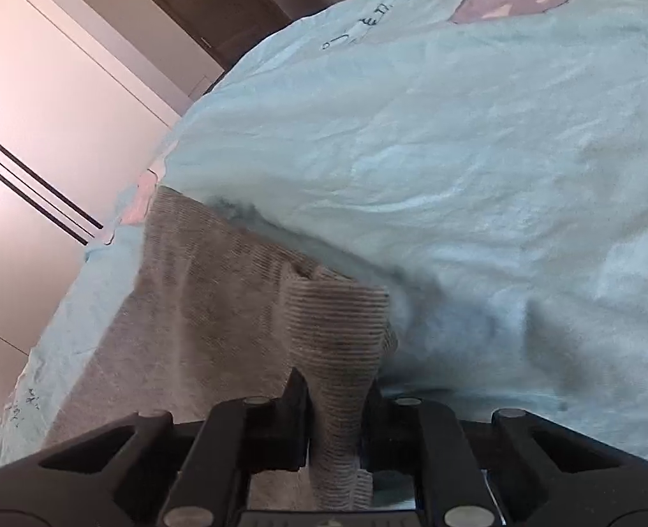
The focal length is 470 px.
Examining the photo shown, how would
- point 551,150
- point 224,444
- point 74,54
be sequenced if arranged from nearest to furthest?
point 224,444, point 551,150, point 74,54

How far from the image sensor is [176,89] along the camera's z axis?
1.348 m

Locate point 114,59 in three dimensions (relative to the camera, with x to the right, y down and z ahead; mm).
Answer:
(-602, -586, 1183)

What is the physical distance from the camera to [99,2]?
8.855 feet

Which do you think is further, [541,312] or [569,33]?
[569,33]

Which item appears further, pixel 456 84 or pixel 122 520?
pixel 456 84

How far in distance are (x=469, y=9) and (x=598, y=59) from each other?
108mm

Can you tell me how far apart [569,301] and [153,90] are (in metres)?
1.392

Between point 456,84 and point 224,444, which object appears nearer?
point 224,444

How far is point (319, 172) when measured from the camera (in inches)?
9.81

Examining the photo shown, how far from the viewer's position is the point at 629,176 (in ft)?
0.423

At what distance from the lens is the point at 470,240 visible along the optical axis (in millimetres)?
155

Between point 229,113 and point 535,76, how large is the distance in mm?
302

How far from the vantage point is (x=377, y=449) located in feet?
0.296

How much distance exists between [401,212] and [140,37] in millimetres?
3370

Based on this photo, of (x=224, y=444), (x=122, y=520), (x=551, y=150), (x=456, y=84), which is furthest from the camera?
(x=456, y=84)

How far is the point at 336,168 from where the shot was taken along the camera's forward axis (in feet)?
0.793

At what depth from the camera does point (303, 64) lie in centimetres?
34.8

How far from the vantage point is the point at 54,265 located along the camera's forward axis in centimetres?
119.3

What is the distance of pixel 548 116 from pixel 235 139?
254 mm

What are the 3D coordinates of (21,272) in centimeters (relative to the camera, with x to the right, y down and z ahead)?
(-84.4, 2.2, 113.6)

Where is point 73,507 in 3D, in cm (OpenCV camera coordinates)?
(-3.5, 3.4, 5.3)

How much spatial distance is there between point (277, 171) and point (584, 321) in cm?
21.0
